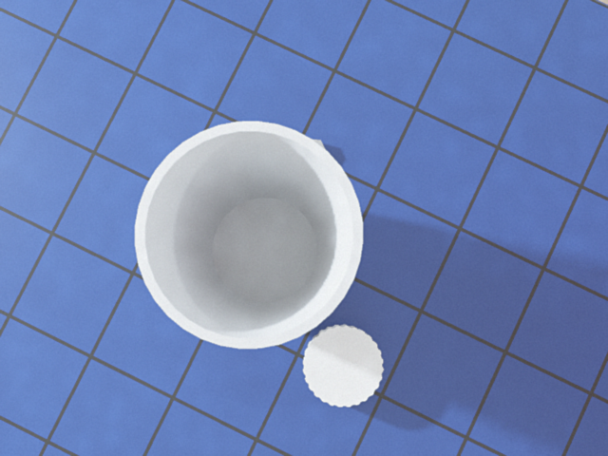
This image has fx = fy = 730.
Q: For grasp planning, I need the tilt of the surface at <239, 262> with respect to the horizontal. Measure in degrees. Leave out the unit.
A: 0
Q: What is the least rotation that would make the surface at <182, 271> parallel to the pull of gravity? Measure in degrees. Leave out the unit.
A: 8
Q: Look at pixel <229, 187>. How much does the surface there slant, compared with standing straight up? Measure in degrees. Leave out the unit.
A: 8
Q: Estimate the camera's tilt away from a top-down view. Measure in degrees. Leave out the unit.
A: 6
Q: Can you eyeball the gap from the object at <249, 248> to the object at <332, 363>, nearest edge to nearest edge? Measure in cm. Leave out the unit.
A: 1.4
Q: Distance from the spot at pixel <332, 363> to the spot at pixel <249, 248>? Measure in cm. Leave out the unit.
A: 5.9
